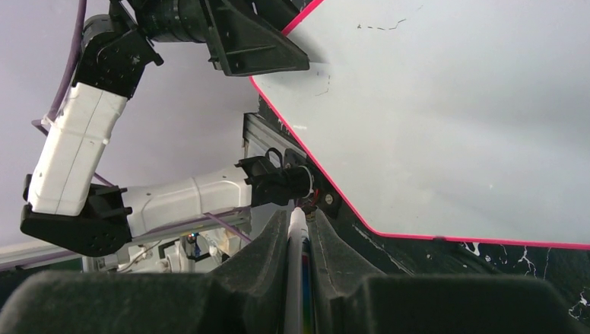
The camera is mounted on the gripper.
[INFO] more distant of pixel (191, 202) / pixel (112, 15): pixel (191, 202)
[INFO] pixel (224, 83) z distance from camera (cm): 82.5
[INFO] camera-to-pixel (573, 170) distance (cm): 23.5
